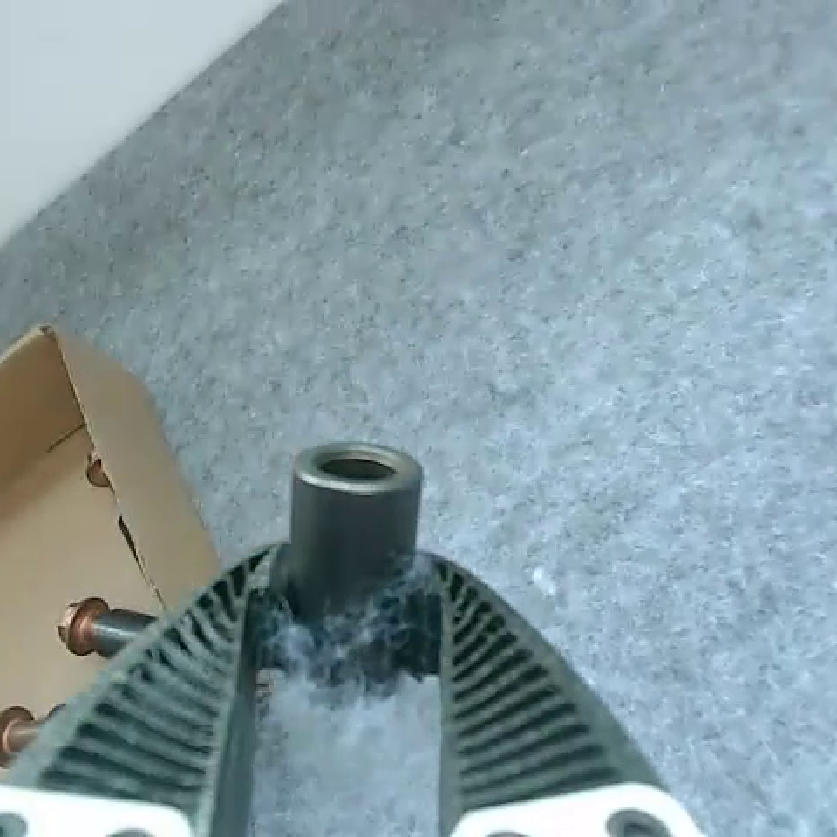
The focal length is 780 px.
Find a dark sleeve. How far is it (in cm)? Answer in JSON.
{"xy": [354, 508], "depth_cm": 10.7}
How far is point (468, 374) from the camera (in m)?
0.270
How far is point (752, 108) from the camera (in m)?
0.261
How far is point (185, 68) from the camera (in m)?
0.390
